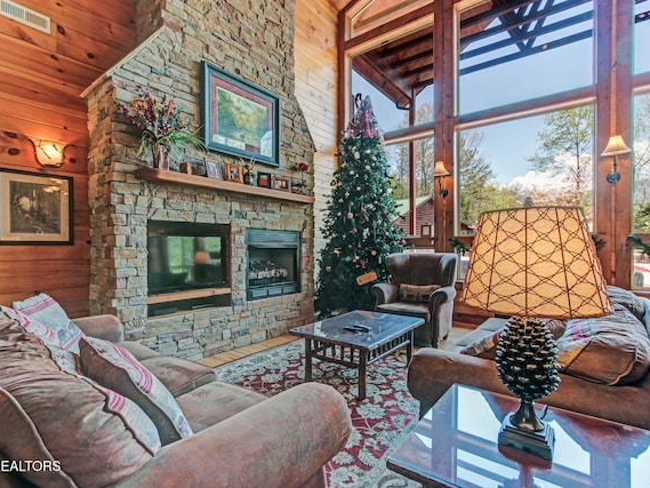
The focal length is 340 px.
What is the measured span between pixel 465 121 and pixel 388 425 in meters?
4.41

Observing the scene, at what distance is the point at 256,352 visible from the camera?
11.8 feet

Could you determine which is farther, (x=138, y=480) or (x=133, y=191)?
(x=133, y=191)

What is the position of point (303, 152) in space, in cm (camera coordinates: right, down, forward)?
(-31, -130, 488)

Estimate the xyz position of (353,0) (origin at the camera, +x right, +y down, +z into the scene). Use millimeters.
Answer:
(490, -4180, 5907)

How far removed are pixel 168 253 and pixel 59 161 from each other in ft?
4.06

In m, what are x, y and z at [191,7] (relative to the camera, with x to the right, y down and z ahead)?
(-1.39, -2.46, 3.57)

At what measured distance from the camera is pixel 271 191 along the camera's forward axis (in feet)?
13.5

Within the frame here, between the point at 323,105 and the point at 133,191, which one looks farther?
the point at 323,105

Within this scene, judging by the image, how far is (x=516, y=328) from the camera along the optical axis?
109cm

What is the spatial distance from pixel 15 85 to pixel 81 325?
2.33 meters

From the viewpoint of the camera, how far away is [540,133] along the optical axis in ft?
15.1

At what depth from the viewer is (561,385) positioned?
1350 mm

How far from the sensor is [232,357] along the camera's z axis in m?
3.47

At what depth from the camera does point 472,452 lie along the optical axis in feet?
3.43

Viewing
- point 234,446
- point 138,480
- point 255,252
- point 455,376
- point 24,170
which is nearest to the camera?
point 138,480

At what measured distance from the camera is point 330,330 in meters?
2.70

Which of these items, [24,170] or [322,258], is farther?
[322,258]

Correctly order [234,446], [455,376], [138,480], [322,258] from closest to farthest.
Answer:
[138,480], [234,446], [455,376], [322,258]

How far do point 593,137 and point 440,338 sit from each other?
317 centimetres

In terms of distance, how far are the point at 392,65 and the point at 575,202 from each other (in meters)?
3.74

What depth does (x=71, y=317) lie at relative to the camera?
3.27 meters

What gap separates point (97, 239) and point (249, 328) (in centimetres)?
178
